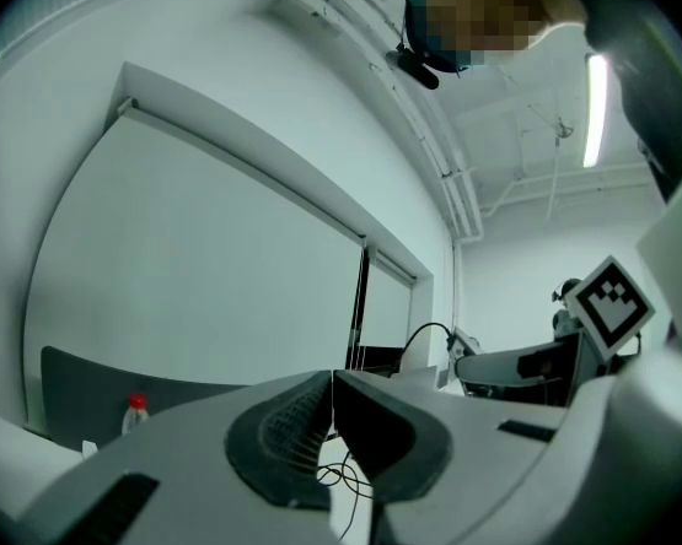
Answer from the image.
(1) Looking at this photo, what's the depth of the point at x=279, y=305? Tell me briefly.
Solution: 65.4 centimeters or so.
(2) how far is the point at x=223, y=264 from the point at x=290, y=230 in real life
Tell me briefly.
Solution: Straight line: 29.8 centimeters.
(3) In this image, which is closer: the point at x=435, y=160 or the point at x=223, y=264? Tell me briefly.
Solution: The nearer one is the point at x=223, y=264.
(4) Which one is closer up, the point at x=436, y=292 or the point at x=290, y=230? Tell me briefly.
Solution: the point at x=290, y=230
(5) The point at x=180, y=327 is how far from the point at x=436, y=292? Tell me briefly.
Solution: About 176.7 centimeters, straight-line.
